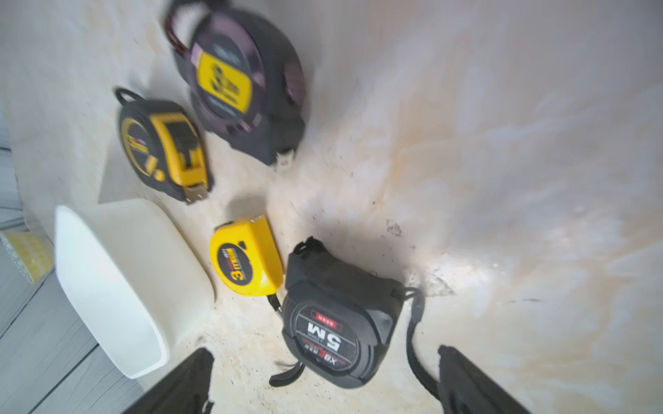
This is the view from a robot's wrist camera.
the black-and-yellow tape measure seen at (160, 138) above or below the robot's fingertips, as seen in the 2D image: Above
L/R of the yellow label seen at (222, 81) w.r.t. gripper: Left
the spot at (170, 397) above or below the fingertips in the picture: Below
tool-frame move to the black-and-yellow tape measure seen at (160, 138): Left: 11.9 centimetres, then up: 6.2 centimetres, then forward: 10.7 centimetres
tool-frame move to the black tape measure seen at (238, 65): Left: 4.1 centimetres, then up: 9.9 centimetres, then forward: 6.0 centimetres
